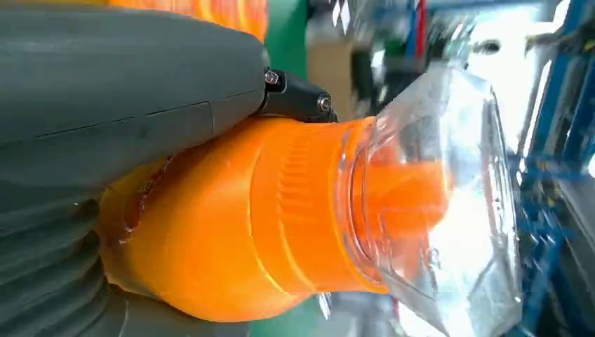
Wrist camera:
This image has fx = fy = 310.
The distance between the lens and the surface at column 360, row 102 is 77 cm.
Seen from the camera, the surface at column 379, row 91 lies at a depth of 77 cm.
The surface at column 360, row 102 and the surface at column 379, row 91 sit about 6 cm from each other.
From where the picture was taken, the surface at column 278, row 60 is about 65 cm away.
